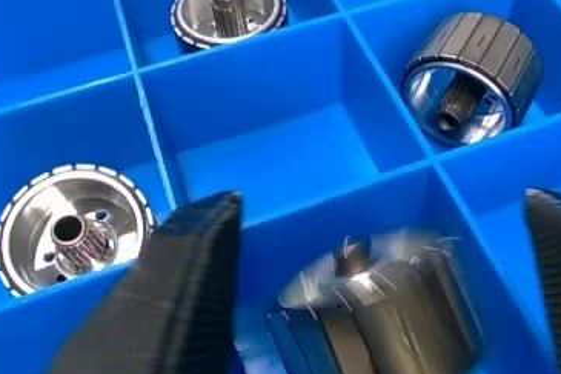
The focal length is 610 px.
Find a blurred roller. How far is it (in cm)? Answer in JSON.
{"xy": [375, 340], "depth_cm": 10.0}
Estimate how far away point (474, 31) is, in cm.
15.6
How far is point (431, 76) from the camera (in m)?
0.165
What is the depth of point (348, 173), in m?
0.169
